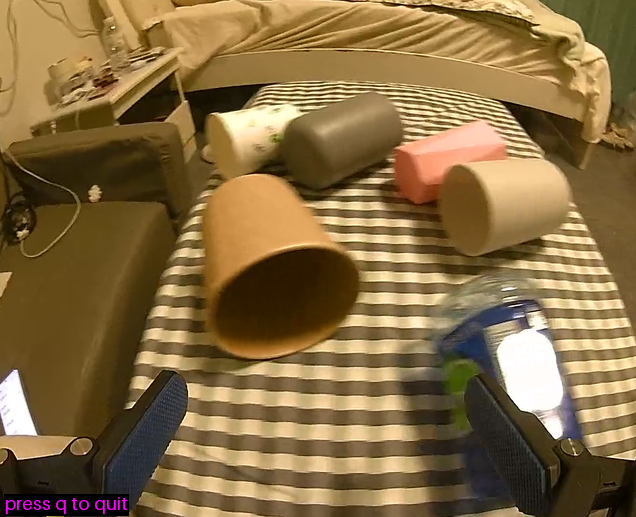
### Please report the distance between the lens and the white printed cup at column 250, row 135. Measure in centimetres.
28.0 centimetres.

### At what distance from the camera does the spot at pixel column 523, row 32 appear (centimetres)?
87.1 centimetres.

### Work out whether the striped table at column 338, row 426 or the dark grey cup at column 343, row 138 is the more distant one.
The dark grey cup.

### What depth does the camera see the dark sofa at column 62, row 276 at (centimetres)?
51.5 centimetres.

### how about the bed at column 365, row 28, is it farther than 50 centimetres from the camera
Yes.

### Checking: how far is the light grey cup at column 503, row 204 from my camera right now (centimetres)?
20.3 centimetres.

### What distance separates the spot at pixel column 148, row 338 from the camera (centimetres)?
21.1 centimetres.

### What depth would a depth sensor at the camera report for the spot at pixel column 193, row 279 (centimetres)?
24.3 centimetres.

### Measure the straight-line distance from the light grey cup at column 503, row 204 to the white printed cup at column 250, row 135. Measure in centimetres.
21.2 centimetres.

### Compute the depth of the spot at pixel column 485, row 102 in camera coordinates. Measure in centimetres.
45.0 centimetres.

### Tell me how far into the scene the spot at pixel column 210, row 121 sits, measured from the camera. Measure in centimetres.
28.9 centimetres.

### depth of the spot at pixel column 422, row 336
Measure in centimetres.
20.7 centimetres.

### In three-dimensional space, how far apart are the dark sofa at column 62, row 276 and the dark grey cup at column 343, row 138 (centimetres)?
58.0 centimetres.

